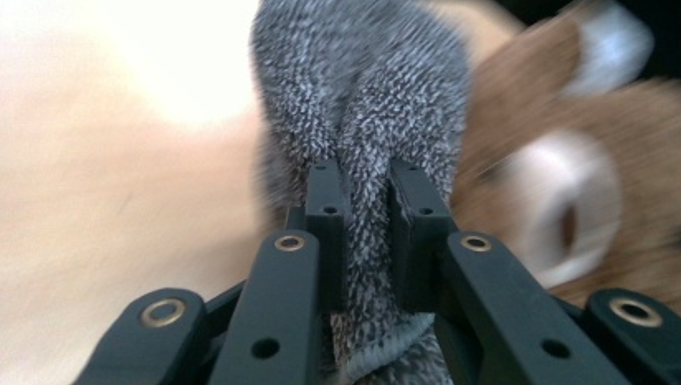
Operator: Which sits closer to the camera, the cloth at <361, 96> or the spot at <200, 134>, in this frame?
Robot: The cloth at <361, 96>.
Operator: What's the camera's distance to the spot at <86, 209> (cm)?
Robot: 19.0 cm.
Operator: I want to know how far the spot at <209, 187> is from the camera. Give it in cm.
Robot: 22.3 cm.
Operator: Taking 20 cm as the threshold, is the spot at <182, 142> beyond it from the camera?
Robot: Yes.
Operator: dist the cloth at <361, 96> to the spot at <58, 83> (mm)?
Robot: 236 mm.
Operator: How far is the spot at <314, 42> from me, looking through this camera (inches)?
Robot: 4.9 in.
